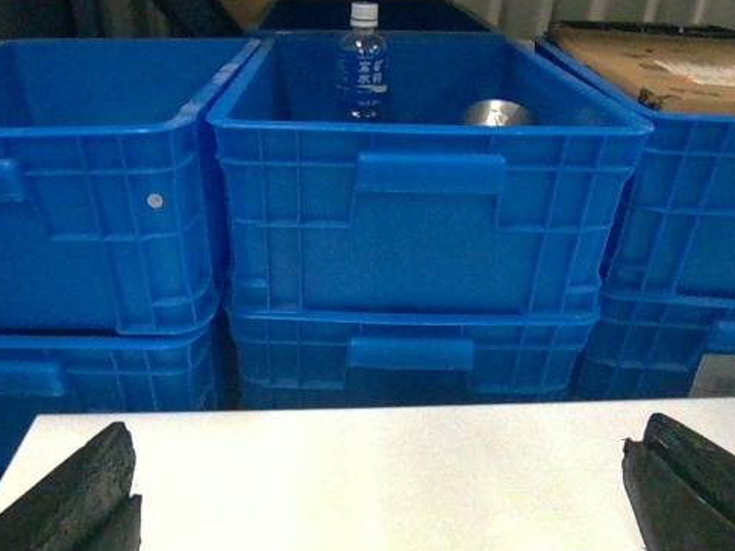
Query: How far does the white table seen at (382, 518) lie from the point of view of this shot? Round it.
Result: ~0.39 meters
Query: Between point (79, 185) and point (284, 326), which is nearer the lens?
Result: point (79, 185)
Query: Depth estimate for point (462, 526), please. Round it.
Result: ~0.38 meters
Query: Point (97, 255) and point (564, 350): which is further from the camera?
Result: point (564, 350)
